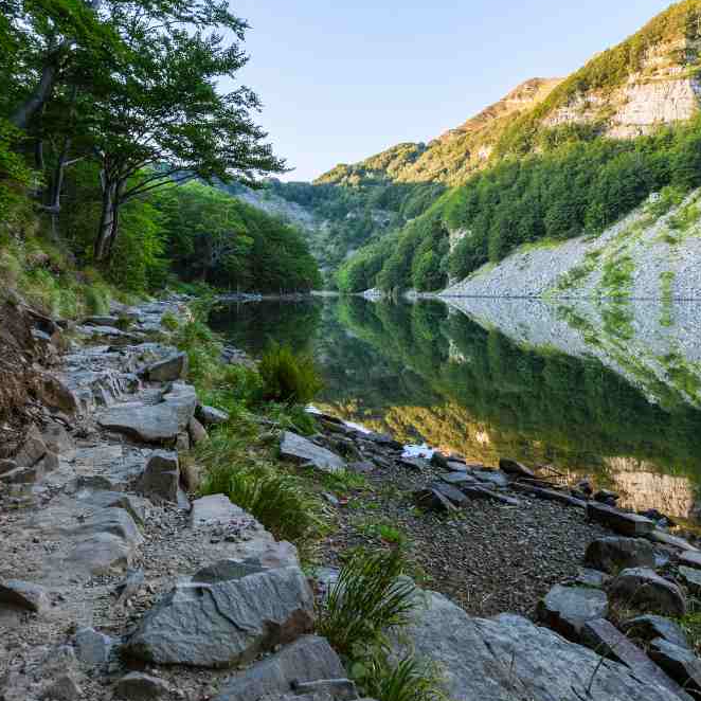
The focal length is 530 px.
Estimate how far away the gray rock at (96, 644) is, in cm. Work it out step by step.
Edge pixels: (72, 643), (115, 643)
True size ≈ 18.8 cm
Size in pixels = 115 - 72 = 43 px
Depth = focal length · true size / size in pixels = 530 · 18.8 / 43 = 231.7 cm
